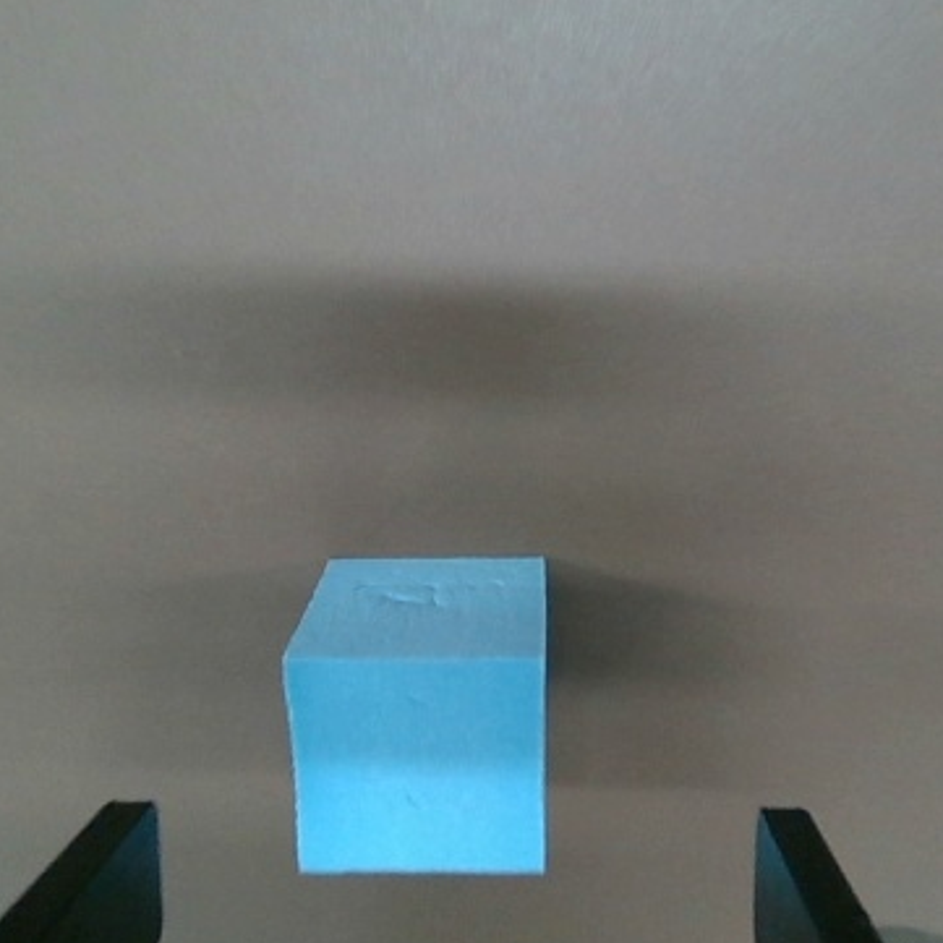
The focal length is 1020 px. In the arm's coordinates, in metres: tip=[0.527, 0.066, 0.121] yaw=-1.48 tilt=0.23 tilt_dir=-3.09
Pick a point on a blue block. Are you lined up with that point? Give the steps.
Blue block: pixel (416, 656)
Going straight down, the gripper lands at: (476, 680)
Error right in the picture ~ -0.012 m
Error up in the picture ~ 0.004 m
Picture right, in the arm's axes = (cos(yaw), sin(yaw)) = (cos(-1.48), sin(-1.48)) = (0.091, -0.996)
Picture up, in the arm's axes = (-sin(yaw), cos(yaw)) = (0.996, 0.091)
Move = error right * picture right + error up * picture up = -0.012 * (0.091, -0.996) + 0.004 * (0.996, 0.091) = (0.003, 0.012) m
Target = tip + move = (0.527, 0.066) + (0.003, 0.012) = (0.530, 0.078) m
Distance to move = sqrt(0.003**2 + 0.012**2) = 0.012 m
Lined up (within 0.02 m)? 0.012 < 0.02, so yes
